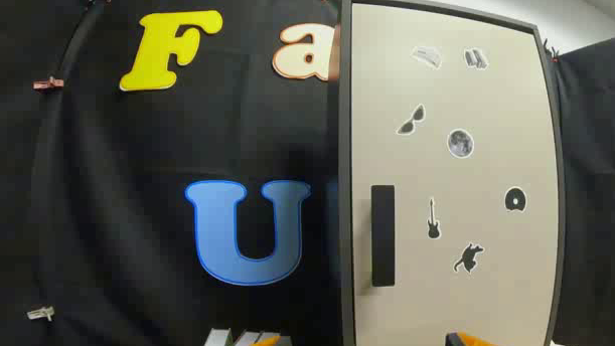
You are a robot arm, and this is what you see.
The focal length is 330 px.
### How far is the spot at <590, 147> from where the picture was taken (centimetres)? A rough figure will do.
93

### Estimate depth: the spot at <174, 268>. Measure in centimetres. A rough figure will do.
81

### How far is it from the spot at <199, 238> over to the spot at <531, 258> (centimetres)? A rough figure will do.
79

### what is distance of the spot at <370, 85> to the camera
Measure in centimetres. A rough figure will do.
46

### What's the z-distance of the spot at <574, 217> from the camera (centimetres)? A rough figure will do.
96

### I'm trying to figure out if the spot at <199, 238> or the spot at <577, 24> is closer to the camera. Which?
spot at <199, 238>

